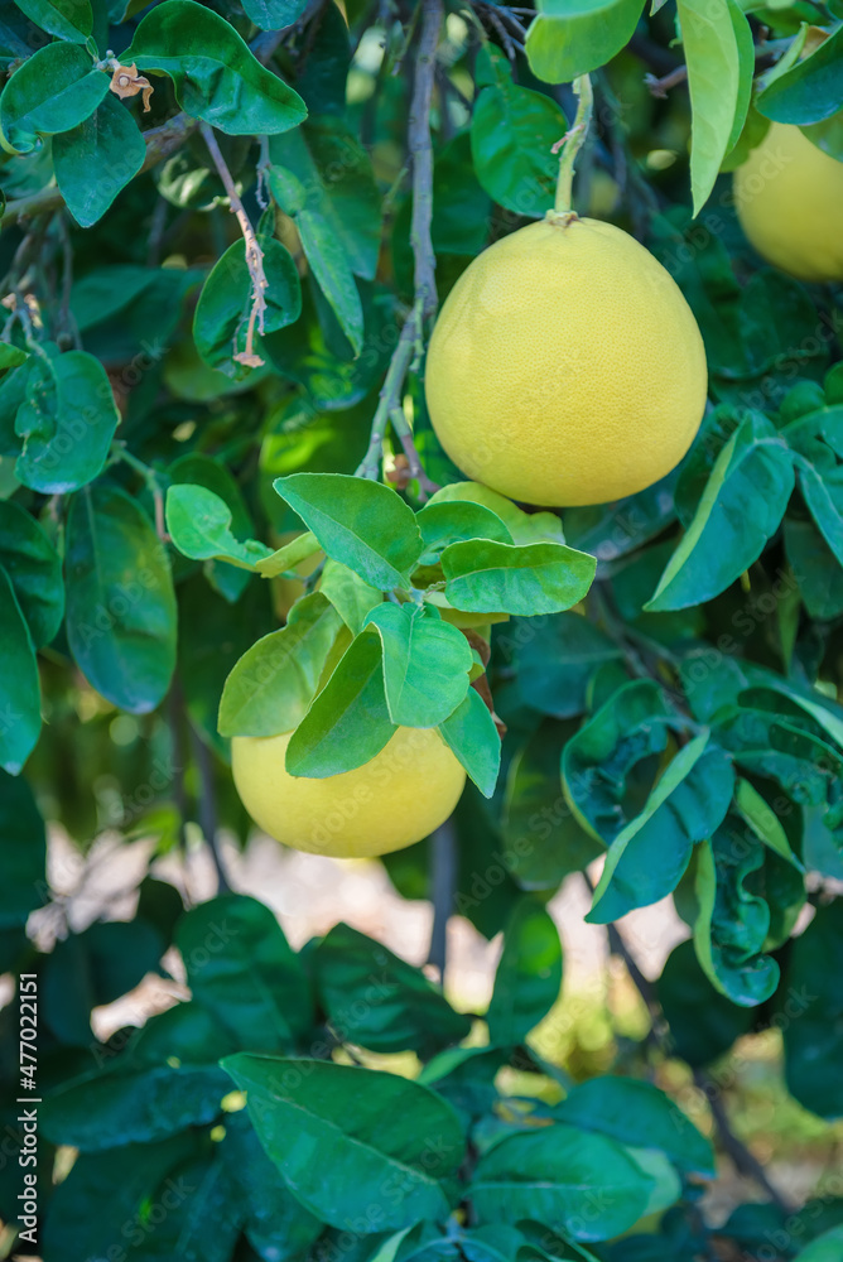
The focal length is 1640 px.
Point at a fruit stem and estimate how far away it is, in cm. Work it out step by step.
Location: (572, 150)
Edge pixels: (558, 221), (587, 75)
Size in pixels = sqrt((587 - 558)**2 + (221 - 75)**2) = 149 px
Physical size ~ 7.5 cm
Depth = focal length * physical size / size in pixels = 1640 * 7.5 / 149 = 82.6 cm
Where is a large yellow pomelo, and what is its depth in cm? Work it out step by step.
Location: (567, 367)
Edge pixels: (559, 504), (574, 218)
Size in pixels = sqrt((574 - 559)**2 + (504 - 218)**2) = 286 px
Physical size ~ 14.1 cm
Depth = focal length * physical size / size in pixels = 1640 * 14.1 / 286 = 80.9 cm
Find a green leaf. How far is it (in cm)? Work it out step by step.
Location: (353, 1140)
Edge pixels: (225, 1067), (447, 1198)
Size in pixels = sqrt((447 - 225)**2 + (1198 - 1067)**2) = 258 px
Physical size ~ 14.2 cm
Depth = focal length * physical size / size in pixels = 1640 * 14.2 / 258 = 90.3 cm
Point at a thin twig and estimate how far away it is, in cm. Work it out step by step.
Location: (250, 254)
Edge pixels: (205, 123), (260, 365)
Size in pixels = sqrt((260 - 205)**2 + (365 - 123)**2) = 248 px
Physical size ~ 12.5 cm
Depth = focal length * physical size / size in pixels = 1640 * 12.5 / 248 = 82.7 cm
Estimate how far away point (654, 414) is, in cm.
81.2
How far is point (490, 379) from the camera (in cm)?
80.9
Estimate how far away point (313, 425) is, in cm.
106.4
